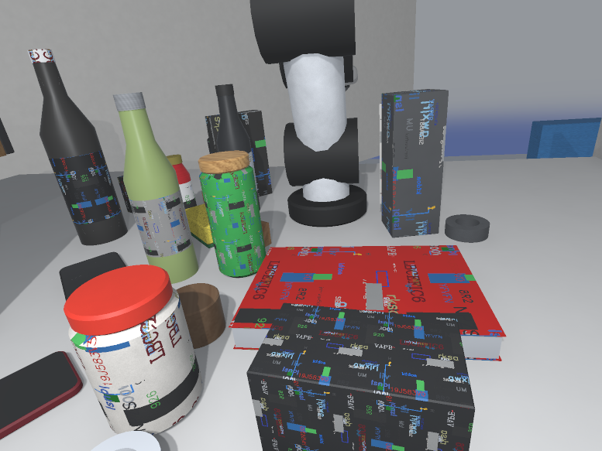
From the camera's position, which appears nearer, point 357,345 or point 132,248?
point 357,345

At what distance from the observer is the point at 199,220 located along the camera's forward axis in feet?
1.804

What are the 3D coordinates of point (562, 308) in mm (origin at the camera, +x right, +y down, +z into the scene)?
(255, 81, 333)

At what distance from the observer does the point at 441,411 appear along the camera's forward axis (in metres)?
0.171

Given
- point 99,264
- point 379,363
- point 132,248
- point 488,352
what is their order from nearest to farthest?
point 379,363, point 488,352, point 99,264, point 132,248

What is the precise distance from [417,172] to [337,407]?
1.168ft

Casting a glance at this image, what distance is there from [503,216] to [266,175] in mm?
455

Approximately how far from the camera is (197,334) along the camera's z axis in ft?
1.062

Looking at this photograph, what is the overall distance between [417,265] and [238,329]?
20.4 cm

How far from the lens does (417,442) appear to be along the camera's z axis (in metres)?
0.185

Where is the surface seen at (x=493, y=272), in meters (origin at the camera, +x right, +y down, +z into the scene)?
(0.226, 0.055, 0.400)

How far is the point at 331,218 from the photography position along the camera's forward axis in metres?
0.557

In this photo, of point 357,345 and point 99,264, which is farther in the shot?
point 99,264

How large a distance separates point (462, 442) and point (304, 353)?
0.306 feet

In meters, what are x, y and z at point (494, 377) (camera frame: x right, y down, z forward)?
(0.152, 0.120, 0.268)

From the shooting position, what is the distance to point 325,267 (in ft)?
1.300

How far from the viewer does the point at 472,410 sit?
166mm

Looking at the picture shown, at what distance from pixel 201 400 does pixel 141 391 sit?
6.1cm

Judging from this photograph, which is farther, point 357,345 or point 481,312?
point 481,312

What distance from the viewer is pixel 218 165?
1.255 ft

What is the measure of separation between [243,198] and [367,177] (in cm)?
47.2

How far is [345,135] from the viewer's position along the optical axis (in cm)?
52.8

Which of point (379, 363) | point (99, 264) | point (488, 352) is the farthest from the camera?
point (99, 264)
